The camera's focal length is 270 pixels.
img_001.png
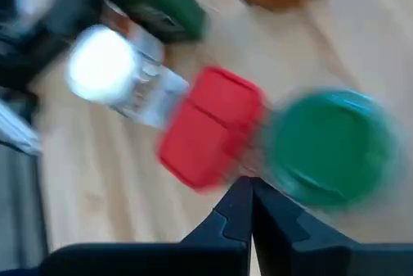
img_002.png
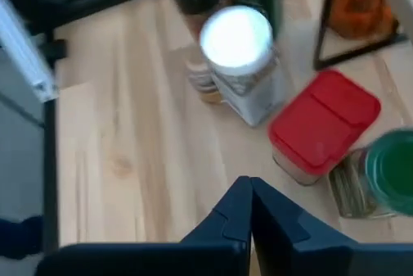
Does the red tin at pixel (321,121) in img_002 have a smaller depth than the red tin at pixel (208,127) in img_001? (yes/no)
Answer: No
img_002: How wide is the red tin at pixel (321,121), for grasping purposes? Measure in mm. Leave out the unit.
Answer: 46
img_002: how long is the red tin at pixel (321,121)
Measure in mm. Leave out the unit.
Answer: 64
